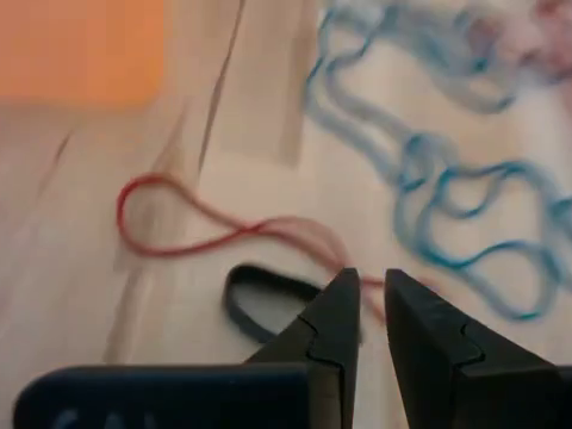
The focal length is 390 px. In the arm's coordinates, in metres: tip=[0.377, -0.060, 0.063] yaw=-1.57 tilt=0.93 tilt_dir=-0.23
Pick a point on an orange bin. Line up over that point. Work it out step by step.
Orange bin: pixel (55, 51)
Spot straight below the gripper: (322, 334)
Offset right in the image ≈ -0.133 m
Offset up in the image ≈ 0.116 m
Image right, in the arm's axes = (cos(yaw), sin(yaw)) = (cos(-1.57), sin(-1.57)) = (0.001, -1.000)
Image up, in the arm's axes = (-sin(yaw), cos(yaw)) = (1.000, 0.001)
Move = offset right * image right + offset up * image up = -0.133 * (0.001, -1.000) + 0.116 * (1.000, 0.001) = (0.116, 0.133) m
Goal = tip + move = (0.377, -0.060) + (0.116, 0.133) = (0.493, 0.073) m
Length of the move = sqrt(0.116^2 + 0.133^2) = 0.176 m
Lined up before the move (within 0.02 m)? 0.176 >= 0.02, so no
